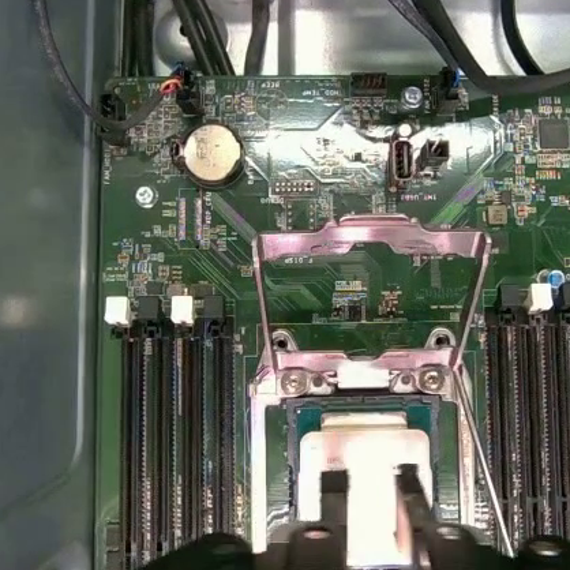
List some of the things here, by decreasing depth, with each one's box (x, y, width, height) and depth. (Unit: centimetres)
black memory slot: [532, 311, 30, 224], 18.4 cm
black memory slot: [485, 311, 32, 218], 18.4 cm
black memory slot: [213, 333, 23, 200], 18.3 cm
black memory slot: [181, 337, 24, 206], 18.2 cm
metal CPU socket bracket: [251, 214, 252, 333], 18.2 cm
black memory slot: [151, 329, 25, 227], 18.2 cm

